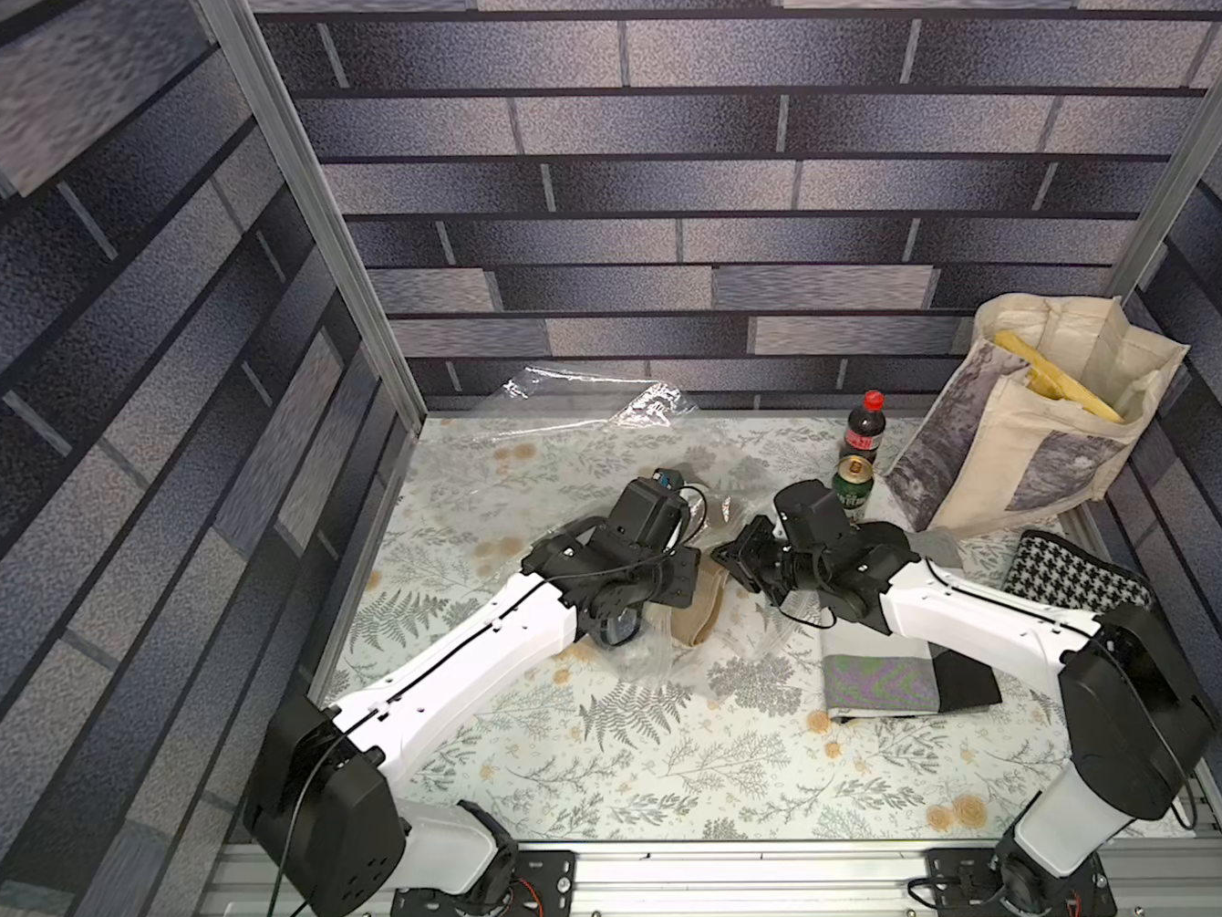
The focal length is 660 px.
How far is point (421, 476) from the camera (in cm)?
114.3
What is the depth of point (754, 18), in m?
0.793
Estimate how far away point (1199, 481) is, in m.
0.898
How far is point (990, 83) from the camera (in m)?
0.846
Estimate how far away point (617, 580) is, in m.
0.582
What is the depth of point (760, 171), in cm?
93.3
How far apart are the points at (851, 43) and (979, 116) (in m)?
0.204
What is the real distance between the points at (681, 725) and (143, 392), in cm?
70.4
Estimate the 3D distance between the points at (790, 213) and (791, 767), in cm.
77.5
